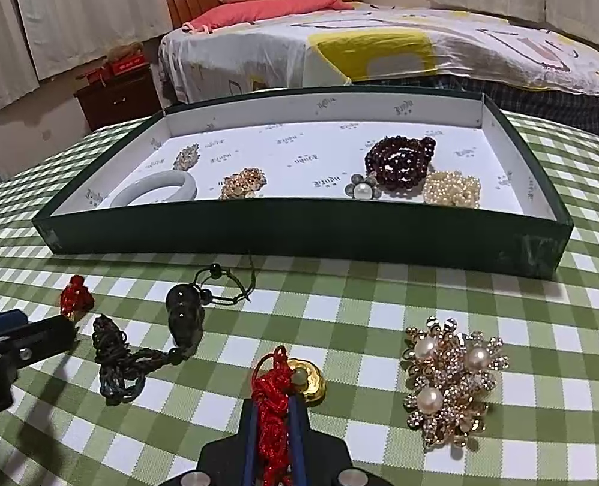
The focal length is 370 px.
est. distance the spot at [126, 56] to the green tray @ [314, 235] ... 89 inches
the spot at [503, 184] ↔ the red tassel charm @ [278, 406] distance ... 8 inches
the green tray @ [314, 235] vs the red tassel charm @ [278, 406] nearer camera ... The red tassel charm
